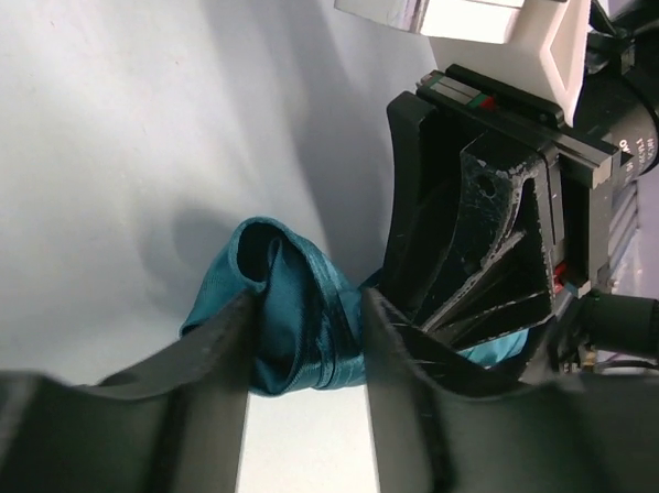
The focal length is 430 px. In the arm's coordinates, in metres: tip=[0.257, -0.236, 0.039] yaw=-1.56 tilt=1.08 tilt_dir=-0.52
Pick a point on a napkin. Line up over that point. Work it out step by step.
Napkin: pixel (292, 310)
Where the gripper would land: (307, 298)
Gap right in the picture ≈ -0.010 m
Gap up in the picture ≈ -0.003 m
Picture right, in the arm's axes = (cos(yaw), sin(yaw)) = (cos(-1.56), sin(-1.56)) = (0.011, -1.000)
Picture up, in the arm's axes = (-sin(yaw), cos(yaw)) = (1.000, 0.011)
Move = gap right × picture right + gap up × picture up = -0.010 × (0.011, -1.000) + (-0.003) × (1.000, 0.011) = (-0.003, 0.010) m
Target = tip + move = (0.257, -0.236) + (-0.003, 0.010) = (0.254, -0.226) m
Length of the move = √((-0.003)² + 0.010²) = 0.010 m
Lined up already (within 0.02 m)? 0.010 < 0.02, so yes
